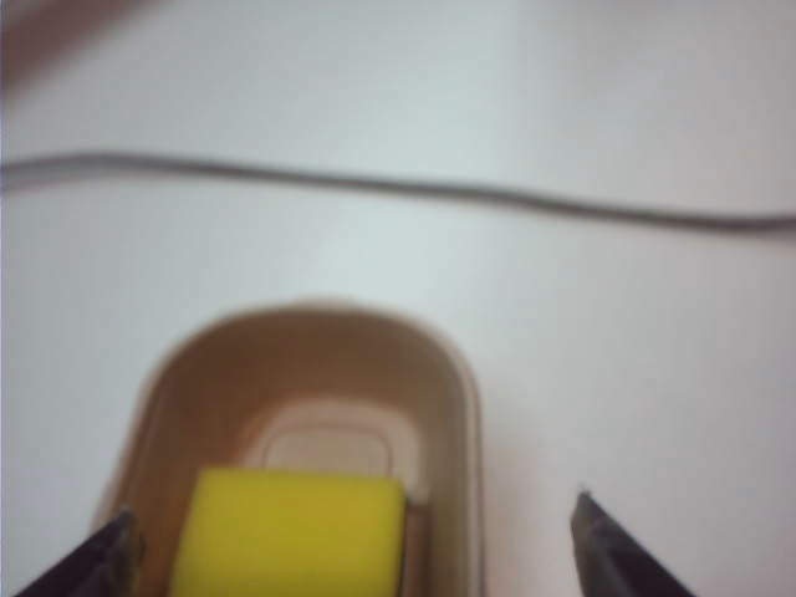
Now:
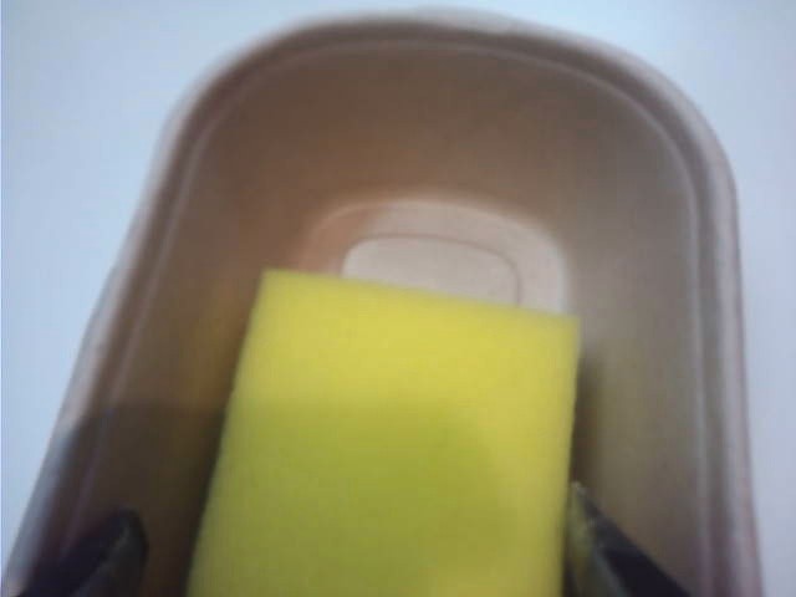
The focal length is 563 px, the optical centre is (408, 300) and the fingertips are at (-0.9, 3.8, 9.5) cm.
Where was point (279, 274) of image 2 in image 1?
[210, 470]
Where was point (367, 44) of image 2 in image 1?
[268, 323]
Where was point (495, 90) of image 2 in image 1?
[348, 340]
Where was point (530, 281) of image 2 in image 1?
[397, 451]
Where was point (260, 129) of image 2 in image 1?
[204, 377]
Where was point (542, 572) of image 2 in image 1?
out of view
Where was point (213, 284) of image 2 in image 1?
[175, 480]
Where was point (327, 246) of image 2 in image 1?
[255, 440]
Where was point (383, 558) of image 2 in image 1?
out of view
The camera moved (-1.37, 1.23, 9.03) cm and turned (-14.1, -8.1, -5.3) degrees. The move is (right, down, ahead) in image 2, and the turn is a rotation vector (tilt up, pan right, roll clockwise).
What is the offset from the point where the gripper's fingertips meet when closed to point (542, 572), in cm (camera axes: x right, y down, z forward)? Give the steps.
In image 1: out of view, so can't triangulate
Estimated depth ≈ 9.6 cm
Right of the camera = (x − centre x) × depth / focal length = (542 − 408) × 9.6 / 563 = 2.3 cm
Down from the camera = (y − centre y) × depth / focal length = (572 − 300) × 9.6 / 563 = 4.6 cm
Offset = (right, down, depth) − fingertips = (2.3, 4.6, 9.6) − (-0.9, 3.8, 9.5) = (3.2, 0.8, 0.1) cm
Between the fingers? maybe
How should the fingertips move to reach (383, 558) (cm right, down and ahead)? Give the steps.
In image 1: out of view, so can't triangulate
Estimated depth ≈ 9.9 cm
Right of the camera = (x − centre x) × depth / focal length = (383 − 408) × 9.9 / 563 = -0.4 cm
Down from the camera = (y − centre y) × depth / focal length = (558 − 300) × 9.9 / 563 = 4.5 cm
Offset = (right, down, depth) − fingertips = (-0.4, 4.5, 9.9) − (-0.9, 3.8, 9.5) = (0.5, 0.7, 0.4) cm
Between the fingers? yes
